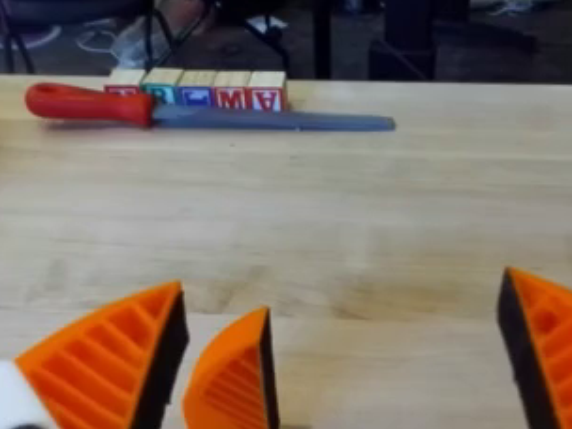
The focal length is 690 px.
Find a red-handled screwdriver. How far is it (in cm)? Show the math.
Location: (59, 100)
Edges: (25, 98), (373, 131)
Apparent size = sqrt((373 - 25)**2 + (131 - 98)**2) = 350 px
Real size ~ 29.0 cm
Distance from the camera = focal length * real size / apparent size = 690 * 29.0 / 350 = 57.2 cm
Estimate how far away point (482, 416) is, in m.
0.350
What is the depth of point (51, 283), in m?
0.432
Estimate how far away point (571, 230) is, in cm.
46.8
